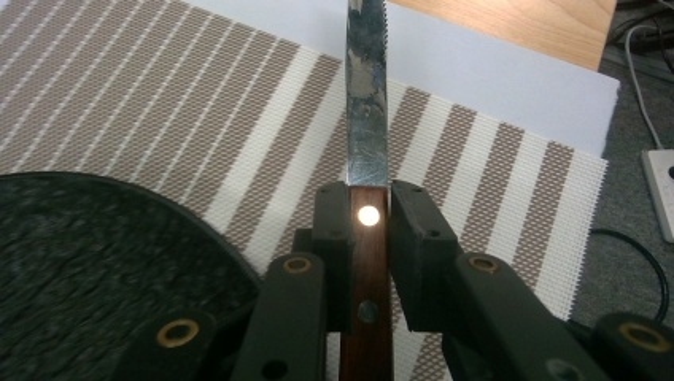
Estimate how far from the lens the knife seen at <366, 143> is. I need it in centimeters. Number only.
9.5

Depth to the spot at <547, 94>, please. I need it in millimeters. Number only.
162

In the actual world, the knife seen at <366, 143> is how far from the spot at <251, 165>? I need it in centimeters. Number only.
7.4

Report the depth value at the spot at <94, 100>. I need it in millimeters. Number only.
163

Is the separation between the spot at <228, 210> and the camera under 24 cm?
Yes.

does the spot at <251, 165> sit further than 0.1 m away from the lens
Yes.

